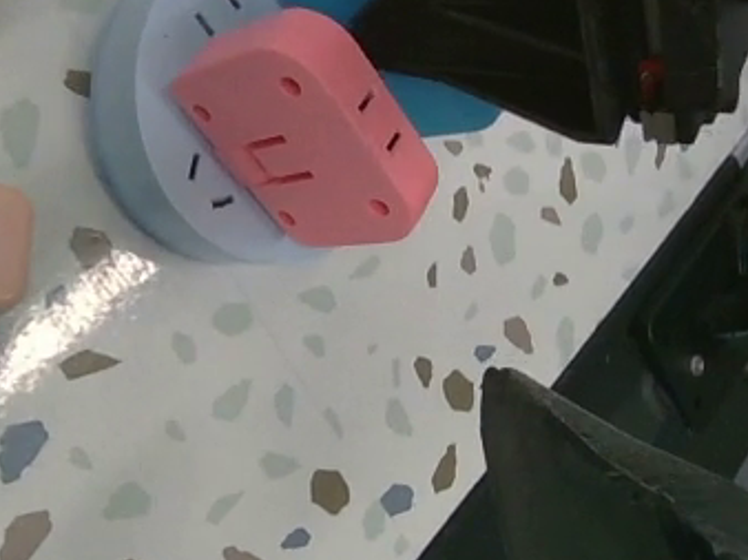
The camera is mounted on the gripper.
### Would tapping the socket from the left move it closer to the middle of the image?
yes

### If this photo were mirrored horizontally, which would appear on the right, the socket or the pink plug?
the socket

